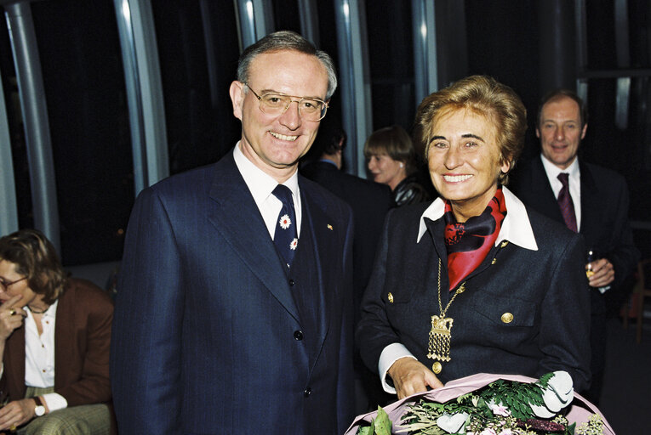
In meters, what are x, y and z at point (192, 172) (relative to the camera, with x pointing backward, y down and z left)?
(-1.75, -0.12, 0.37)

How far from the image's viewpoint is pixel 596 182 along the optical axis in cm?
327

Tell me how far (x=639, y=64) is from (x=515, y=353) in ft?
20.7

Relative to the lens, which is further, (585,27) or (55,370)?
(585,27)

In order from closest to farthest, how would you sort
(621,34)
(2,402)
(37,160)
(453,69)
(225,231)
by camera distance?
(225,231) → (2,402) → (37,160) → (621,34) → (453,69)

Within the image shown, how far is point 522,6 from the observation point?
24.6 ft

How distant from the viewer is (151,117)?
19.3ft

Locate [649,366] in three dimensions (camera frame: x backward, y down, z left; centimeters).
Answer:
(-586, 139, -303)

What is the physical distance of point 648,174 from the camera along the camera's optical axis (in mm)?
7070

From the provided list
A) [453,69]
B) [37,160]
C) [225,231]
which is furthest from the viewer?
[453,69]

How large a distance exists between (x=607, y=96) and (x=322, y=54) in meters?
6.37

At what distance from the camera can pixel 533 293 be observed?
1.71 m

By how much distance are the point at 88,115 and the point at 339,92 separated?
334cm

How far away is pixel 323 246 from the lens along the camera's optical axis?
1870 mm

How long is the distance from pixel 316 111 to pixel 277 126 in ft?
0.46

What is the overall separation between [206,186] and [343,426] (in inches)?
34.1

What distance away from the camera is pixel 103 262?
639 centimetres

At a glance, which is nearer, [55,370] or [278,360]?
[278,360]

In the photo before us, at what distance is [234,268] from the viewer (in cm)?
164

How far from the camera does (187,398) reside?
164 cm

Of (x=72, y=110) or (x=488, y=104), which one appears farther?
(x=72, y=110)

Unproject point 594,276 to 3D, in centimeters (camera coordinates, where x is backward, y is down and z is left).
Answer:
(-284, 27, -122)

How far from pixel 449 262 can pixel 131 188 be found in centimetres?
498
